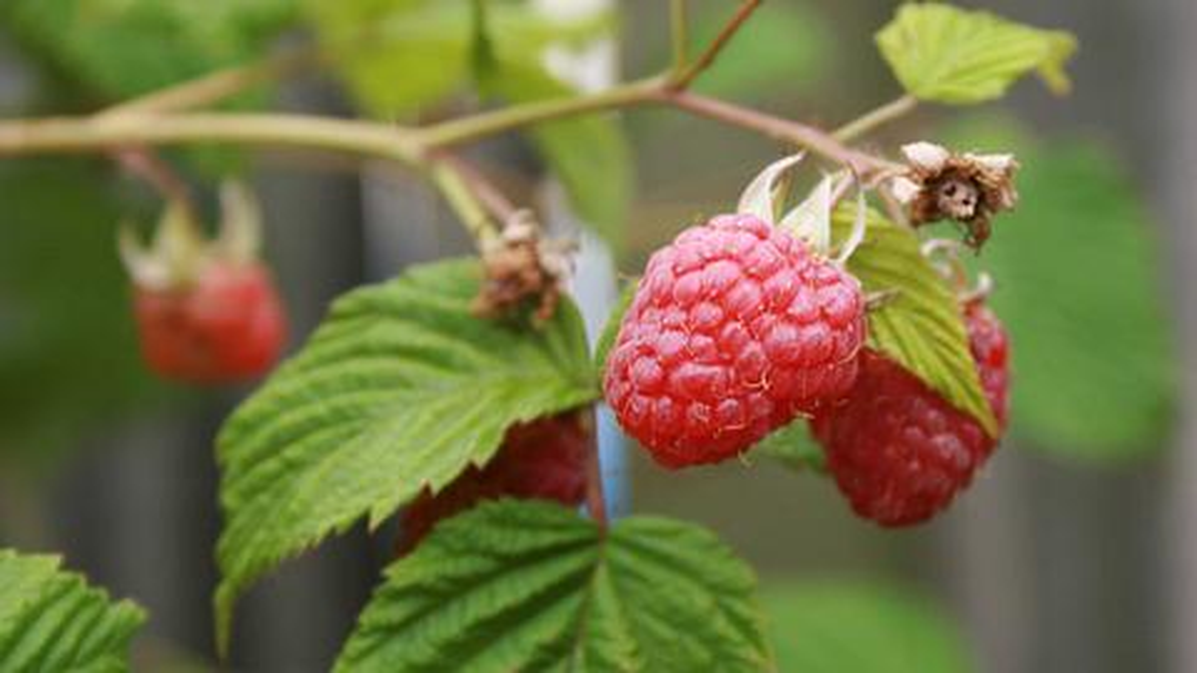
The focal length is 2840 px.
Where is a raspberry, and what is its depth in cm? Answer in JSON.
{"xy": [731, 340], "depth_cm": 22.6}
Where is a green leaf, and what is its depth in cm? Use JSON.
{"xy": [382, 412], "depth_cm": 25.7}
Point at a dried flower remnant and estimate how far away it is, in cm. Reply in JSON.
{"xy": [956, 188], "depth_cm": 22.8}
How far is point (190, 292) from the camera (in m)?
0.362
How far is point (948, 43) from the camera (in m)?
0.261
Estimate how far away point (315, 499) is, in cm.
25.0
